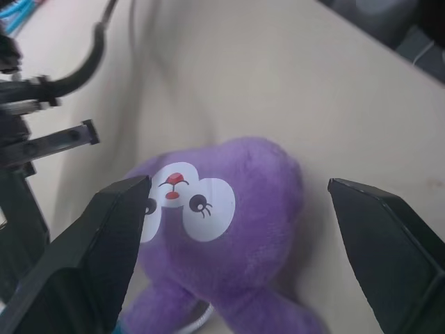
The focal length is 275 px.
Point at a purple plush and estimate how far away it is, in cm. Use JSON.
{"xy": [229, 237], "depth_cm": 11.1}
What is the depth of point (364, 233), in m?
0.080
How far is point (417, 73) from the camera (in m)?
0.151
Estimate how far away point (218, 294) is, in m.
0.109
